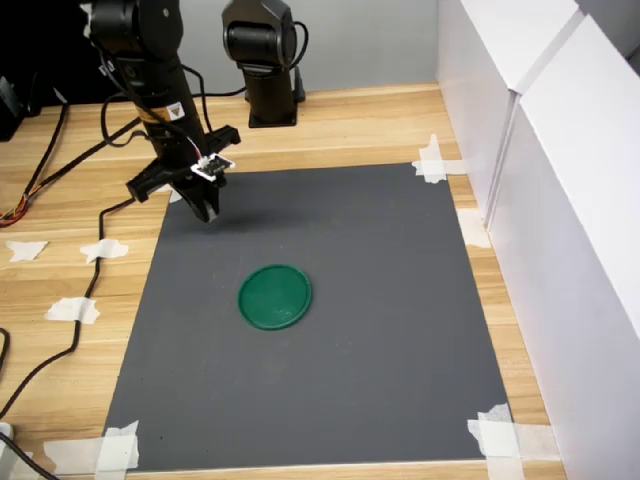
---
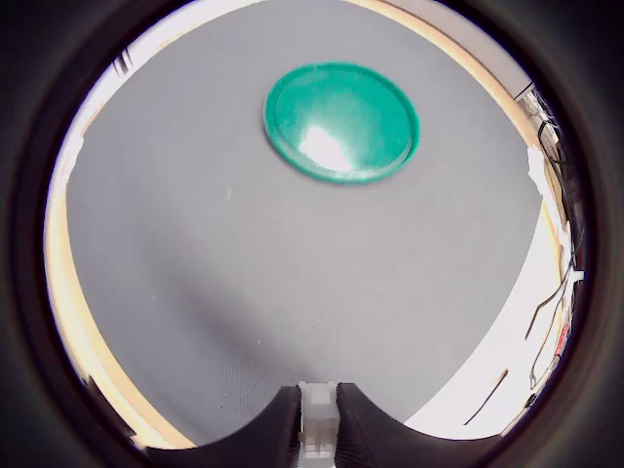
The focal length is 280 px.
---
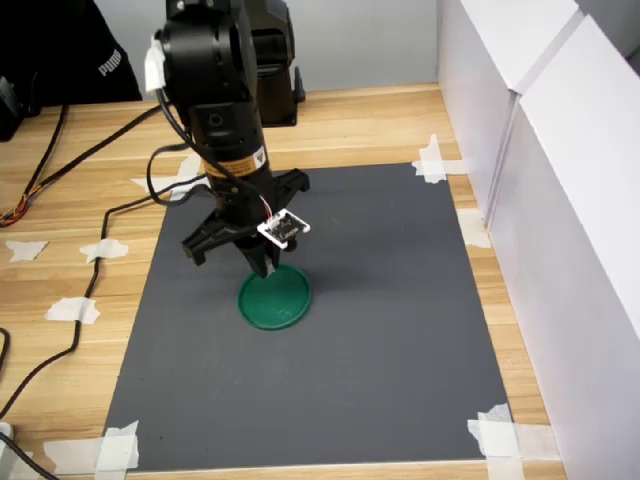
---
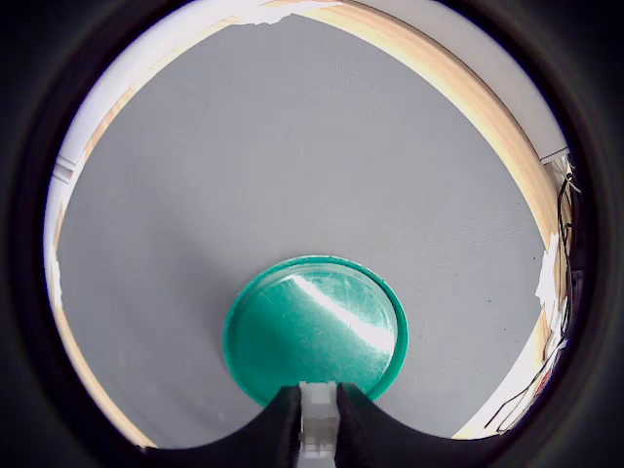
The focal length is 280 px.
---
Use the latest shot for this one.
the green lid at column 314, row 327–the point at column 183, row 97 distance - 6.3 inches.
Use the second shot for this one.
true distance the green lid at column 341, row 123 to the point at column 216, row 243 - 3.5 inches.
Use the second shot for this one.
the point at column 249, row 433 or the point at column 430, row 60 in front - The point at column 249, row 433.
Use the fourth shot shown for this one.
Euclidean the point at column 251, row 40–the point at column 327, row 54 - 2.5 inches.
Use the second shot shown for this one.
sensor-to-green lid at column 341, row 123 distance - 5.3 inches.
